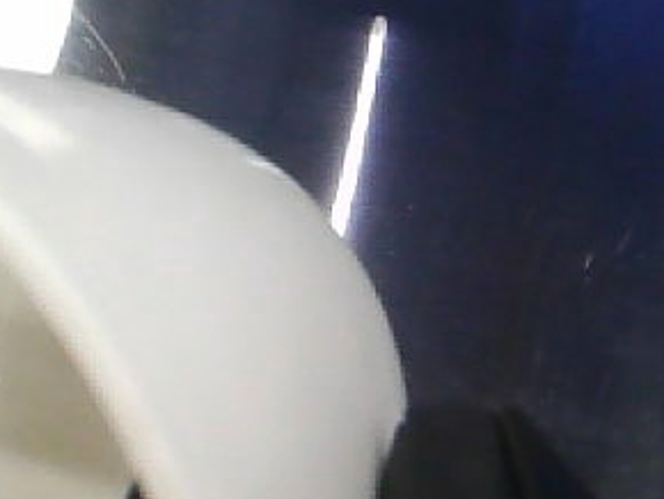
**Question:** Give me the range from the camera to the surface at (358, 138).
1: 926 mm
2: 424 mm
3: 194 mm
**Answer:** 2

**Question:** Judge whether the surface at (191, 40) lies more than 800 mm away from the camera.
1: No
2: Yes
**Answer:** 1

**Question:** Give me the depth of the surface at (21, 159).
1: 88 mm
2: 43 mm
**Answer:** 1

